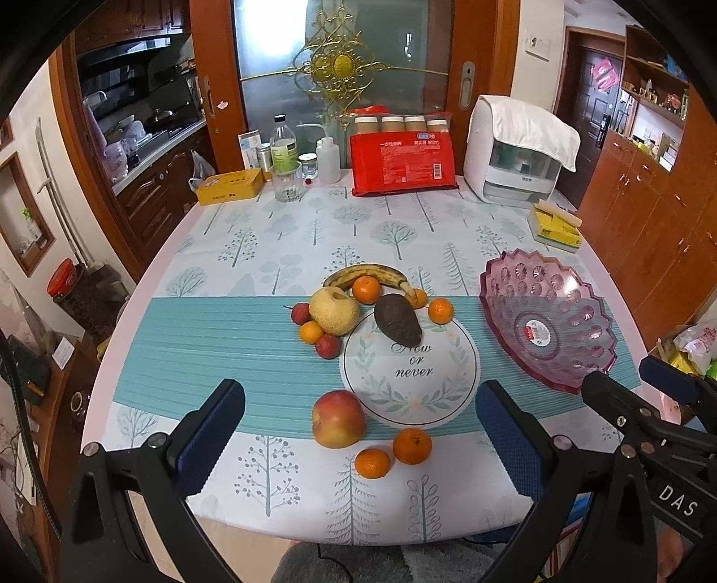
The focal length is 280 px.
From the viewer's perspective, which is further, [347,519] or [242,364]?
[242,364]

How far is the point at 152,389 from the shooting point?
0.333 m

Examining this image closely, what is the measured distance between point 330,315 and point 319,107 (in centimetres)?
65.7

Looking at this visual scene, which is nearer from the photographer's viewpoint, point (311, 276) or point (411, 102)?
point (311, 276)

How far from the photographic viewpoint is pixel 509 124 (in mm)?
459

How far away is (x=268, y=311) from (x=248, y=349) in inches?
2.92

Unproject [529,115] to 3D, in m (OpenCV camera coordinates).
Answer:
(0.418, -0.457, 0.451)

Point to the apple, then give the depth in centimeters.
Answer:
(339, 418), 26.8 centimeters

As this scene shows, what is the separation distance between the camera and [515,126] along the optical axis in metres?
0.460

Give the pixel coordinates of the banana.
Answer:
(365,269)

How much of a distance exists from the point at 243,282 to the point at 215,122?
589 millimetres

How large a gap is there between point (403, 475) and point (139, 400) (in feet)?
1.339

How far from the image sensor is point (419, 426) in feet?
1.039

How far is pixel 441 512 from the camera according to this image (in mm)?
245

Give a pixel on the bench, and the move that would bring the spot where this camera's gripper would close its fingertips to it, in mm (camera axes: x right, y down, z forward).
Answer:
[278,233], offset (-167, -184, 428)

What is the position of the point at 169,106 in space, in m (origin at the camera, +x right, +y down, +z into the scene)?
(-1.383, -1.455, 1.270)

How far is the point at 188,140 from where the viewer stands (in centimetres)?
140.6

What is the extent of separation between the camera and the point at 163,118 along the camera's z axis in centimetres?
123.2

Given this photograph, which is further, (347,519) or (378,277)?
(378,277)

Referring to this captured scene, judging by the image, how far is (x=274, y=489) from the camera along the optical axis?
0.864 ft
